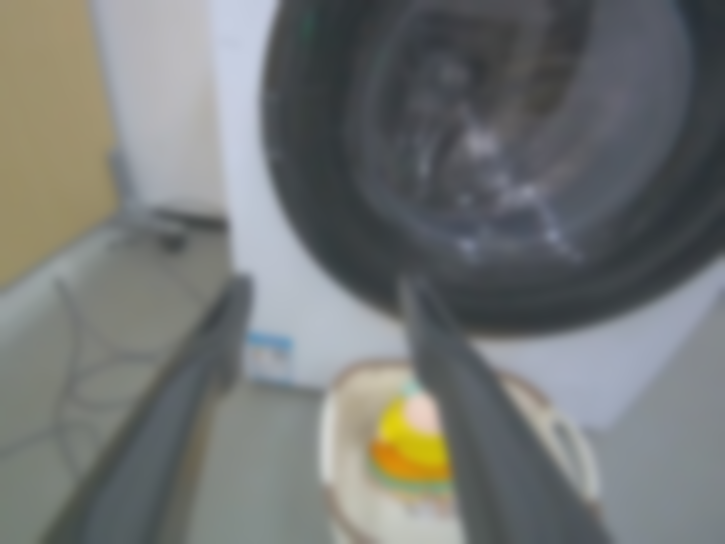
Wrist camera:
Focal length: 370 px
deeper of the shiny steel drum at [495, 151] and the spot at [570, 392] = The spot at [570, 392]
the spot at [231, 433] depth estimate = 57.0 centimetres
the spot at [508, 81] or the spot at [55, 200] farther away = The spot at [55, 200]
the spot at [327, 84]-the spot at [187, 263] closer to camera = The spot at [327, 84]
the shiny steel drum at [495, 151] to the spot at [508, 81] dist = 7.5 centimetres
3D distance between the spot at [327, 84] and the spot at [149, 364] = 59.1 centimetres
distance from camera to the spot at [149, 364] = 65.3 centimetres
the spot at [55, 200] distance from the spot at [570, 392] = 105.9 centimetres
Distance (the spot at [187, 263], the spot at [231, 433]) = 51.2 centimetres
